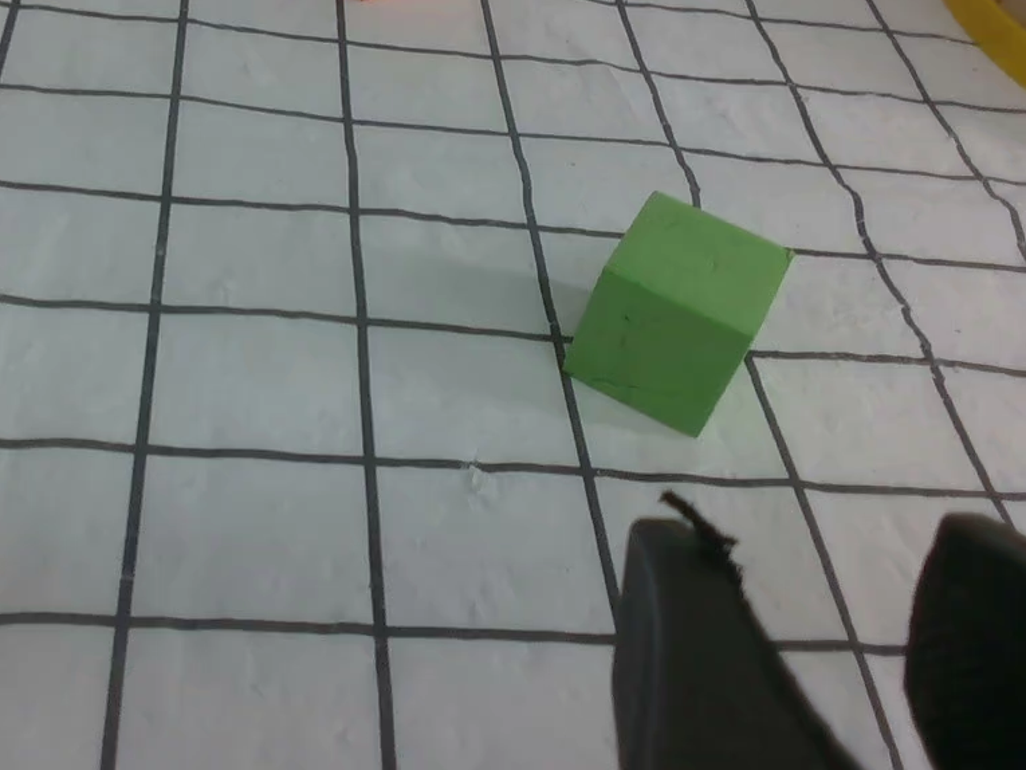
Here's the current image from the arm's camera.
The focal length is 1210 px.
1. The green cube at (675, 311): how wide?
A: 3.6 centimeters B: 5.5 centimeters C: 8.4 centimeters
A
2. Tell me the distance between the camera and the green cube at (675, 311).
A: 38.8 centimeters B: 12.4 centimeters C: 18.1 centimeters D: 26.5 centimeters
D
